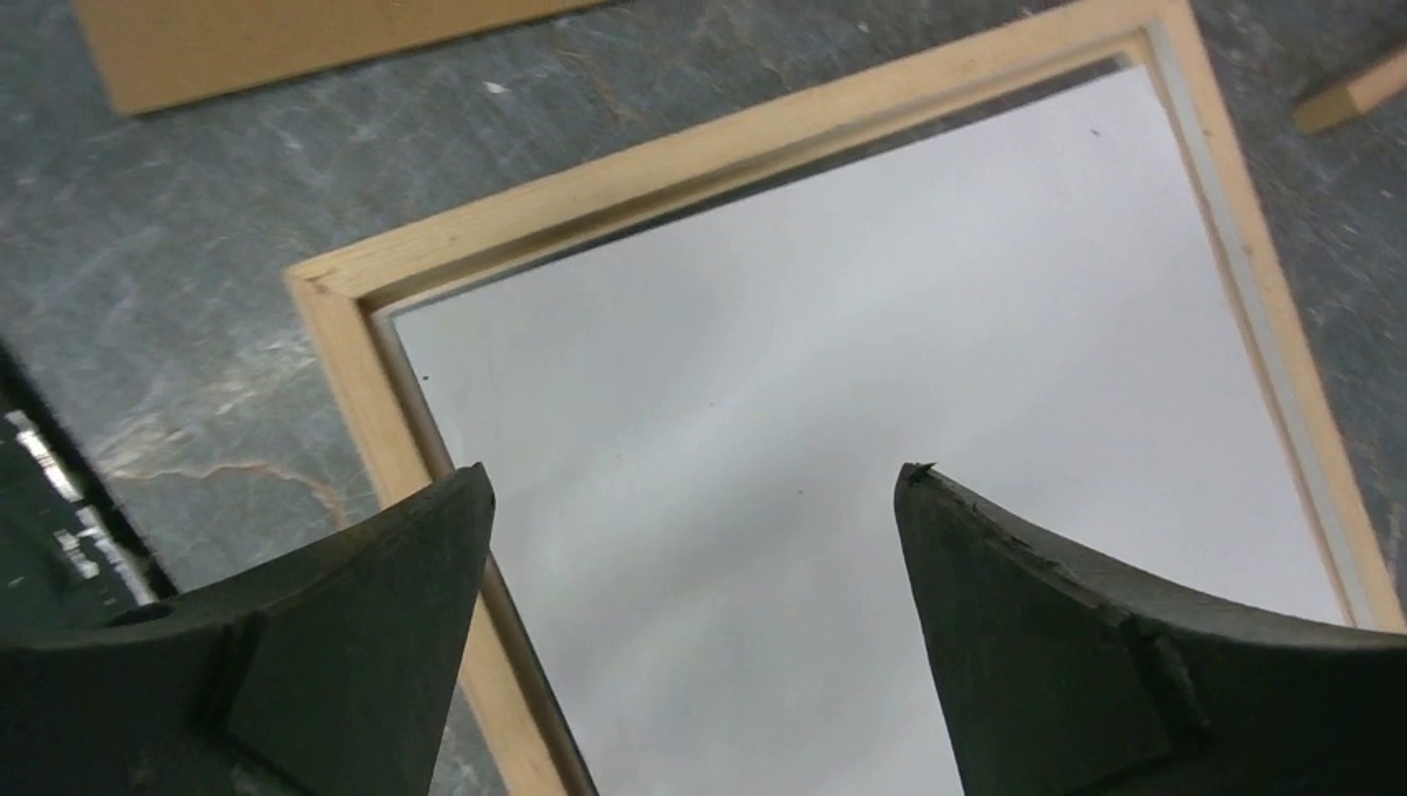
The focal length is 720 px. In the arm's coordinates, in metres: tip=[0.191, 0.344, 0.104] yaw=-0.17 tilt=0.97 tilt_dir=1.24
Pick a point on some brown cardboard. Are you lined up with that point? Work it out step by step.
Brown cardboard: at (183, 50)
Where the gripper would land if lowered straight down: (633, 467)
Gap right in the image ≈ -0.137 m
Gap up in the image ≈ 0.126 m
Image right, in the arm's axes = (cos(yaw), sin(yaw)) = (cos(-0.17), sin(-0.17)) = (0.986, -0.169)
Image up, in the arm's axes = (-sin(yaw), cos(yaw)) = (0.169, 0.986)
Move = gap right × image right + gap up × image up = -0.137 × (0.986, -0.169) + 0.126 × (0.169, 0.986) = (-0.114, 0.147) m
Target = tip + move = (0.191, 0.344) + (-0.114, 0.147) = (0.077, 0.491) m
Distance to move = √((-0.114)² + 0.147²) = 0.186 m
Lined up (within 0.02 m)? 0.186 ≥ 0.02, so no
